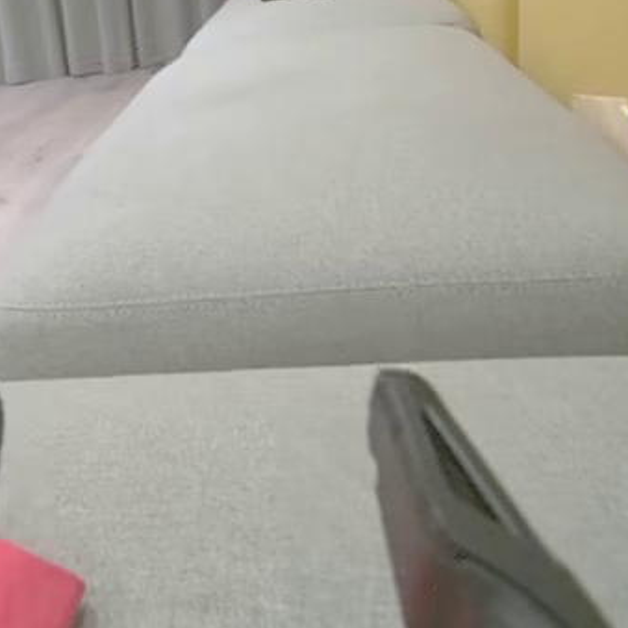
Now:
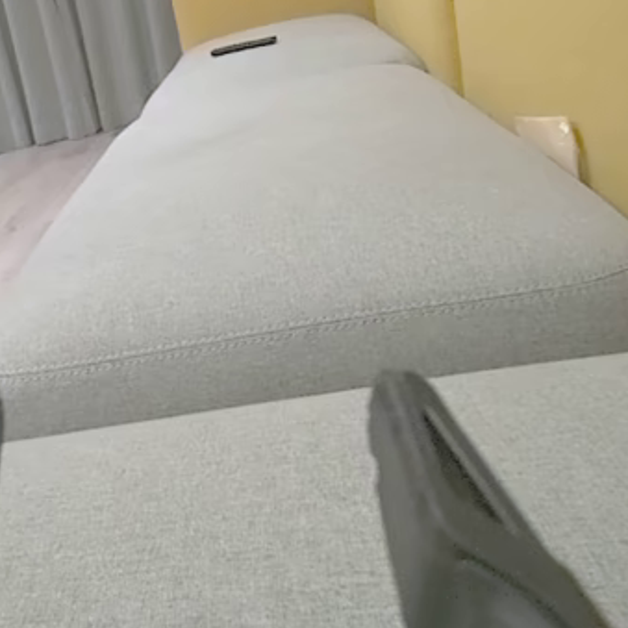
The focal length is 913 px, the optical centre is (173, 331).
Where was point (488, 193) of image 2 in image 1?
[540, 171]
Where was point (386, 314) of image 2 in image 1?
[423, 286]
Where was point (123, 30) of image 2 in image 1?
out of view
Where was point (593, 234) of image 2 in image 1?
out of view
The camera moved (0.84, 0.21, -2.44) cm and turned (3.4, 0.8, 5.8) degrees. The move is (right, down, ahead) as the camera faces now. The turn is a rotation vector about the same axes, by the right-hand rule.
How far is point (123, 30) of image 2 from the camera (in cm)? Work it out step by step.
Same point in image 1: out of view, so can't triangulate
Depth by eye ≈ 379.3 cm
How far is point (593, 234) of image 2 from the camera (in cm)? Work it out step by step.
Same point in image 1: out of view, so can't triangulate
Depth by eye ≈ 67.4 cm
